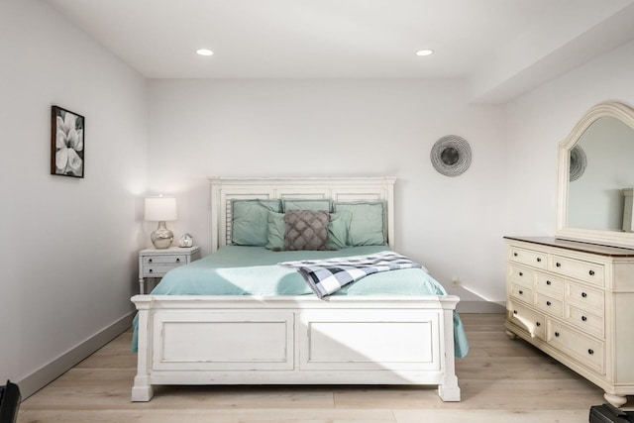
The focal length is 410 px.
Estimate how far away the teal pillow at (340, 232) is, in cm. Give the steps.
Edge pixels: (341, 211), (337, 249)
Actual span ≈ 36.9 cm
Span in pixels = sqrt((341 - 337)^2 + (249 - 211)^2) = 38 px
Depth = focal length * actual span / span in pixels = 410 * 36.9 / 38 = 398.1 cm
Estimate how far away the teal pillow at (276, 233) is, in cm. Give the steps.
Edge pixels: (277, 212), (274, 250)
Actual span ≈ 35.7 cm
Span in pixels = sqrt((277 - 274)^2 + (250 - 212)^2) = 38 px
Depth = focal length * actual span / span in pixels = 410 * 35.7 / 38 = 385.2 cm
